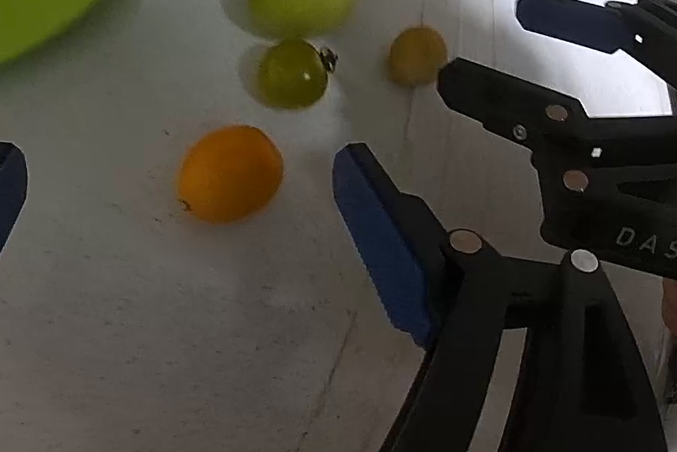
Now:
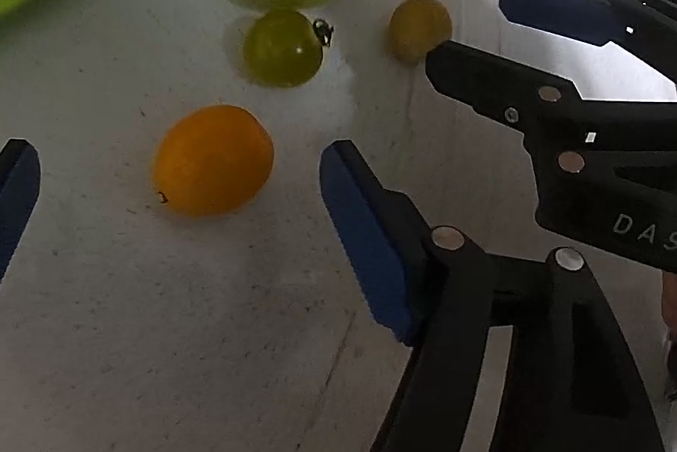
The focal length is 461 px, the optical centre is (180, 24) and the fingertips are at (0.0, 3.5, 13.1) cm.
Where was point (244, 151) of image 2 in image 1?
[257, 165]
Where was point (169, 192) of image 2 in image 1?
[192, 201]
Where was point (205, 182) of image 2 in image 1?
[224, 192]
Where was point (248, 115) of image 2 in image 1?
[261, 134]
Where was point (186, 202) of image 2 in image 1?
[207, 210]
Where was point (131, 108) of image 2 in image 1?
[155, 127]
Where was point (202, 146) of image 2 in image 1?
[221, 160]
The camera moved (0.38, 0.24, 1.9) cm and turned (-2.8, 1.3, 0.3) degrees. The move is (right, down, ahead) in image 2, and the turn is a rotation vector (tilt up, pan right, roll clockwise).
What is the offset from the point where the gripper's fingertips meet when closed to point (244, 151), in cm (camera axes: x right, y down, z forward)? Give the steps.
Same point in image 1: (257, 165)
Lens distortion: too large to triangulate
Estimated depth ≈ 12.9 cm
Right of the camera = (x - centre x) × depth / focal length = (244 - 180) × 12.9 / 461 = 1.8 cm
Down from the camera = (y - centre y) × depth / focal length = (151 - 24) × 12.9 / 461 = 3.6 cm
Offset = (right, down, depth) - fingertips = (1.8, 3.6, 12.9) - (0.0, 3.5, 13.1) = (1.8, 0.1, -0.2) cm
Between the fingers? yes
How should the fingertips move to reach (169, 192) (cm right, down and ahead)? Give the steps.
Same point in image 1: (192, 201)
Lens distortion: too large to triangulate
Estimated depth ≈ 12.8 cm
Right of the camera ≈ -0.3 cm
Down from the camera ≈ 4.9 cm
Offset = (right, down, depth) - fingertips = (-0.3, 4.9, 12.8) - (0.0, 3.5, 13.1) = (-0.3, 1.4, -0.3) cm
Between the fingers? maybe
